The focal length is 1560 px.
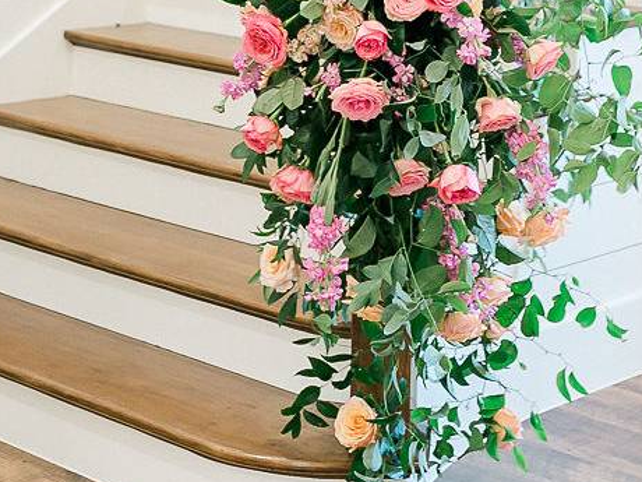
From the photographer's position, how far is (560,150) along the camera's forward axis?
250 centimetres

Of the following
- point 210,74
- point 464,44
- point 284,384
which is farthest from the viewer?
point 210,74

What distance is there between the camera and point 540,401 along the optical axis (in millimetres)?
3356

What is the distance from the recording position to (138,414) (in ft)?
9.45

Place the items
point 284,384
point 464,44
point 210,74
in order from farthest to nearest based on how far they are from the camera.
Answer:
point 210,74 > point 284,384 > point 464,44

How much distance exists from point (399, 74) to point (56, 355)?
1.19 meters

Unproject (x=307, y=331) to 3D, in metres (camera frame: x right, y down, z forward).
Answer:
(-0.02, 0.17, 2.90)

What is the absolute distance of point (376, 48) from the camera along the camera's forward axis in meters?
2.28

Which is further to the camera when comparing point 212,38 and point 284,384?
point 212,38

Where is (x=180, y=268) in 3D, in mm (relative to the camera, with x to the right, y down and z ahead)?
(-285, 57, 3179)

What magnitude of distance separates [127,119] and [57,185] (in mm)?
231

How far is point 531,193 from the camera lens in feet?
8.12

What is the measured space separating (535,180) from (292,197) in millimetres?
385

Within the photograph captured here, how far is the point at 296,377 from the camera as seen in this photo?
2953mm

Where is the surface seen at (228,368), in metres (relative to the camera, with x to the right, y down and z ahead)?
(-0.18, 0.25, 3.09)

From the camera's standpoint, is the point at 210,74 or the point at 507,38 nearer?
the point at 507,38

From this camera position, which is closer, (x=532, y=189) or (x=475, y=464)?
(x=532, y=189)

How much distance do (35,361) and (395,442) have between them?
91 cm

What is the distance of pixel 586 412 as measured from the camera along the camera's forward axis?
3.35 m

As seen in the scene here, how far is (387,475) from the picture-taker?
101 inches

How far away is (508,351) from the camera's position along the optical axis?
259 centimetres

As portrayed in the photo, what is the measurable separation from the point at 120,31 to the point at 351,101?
1.95m
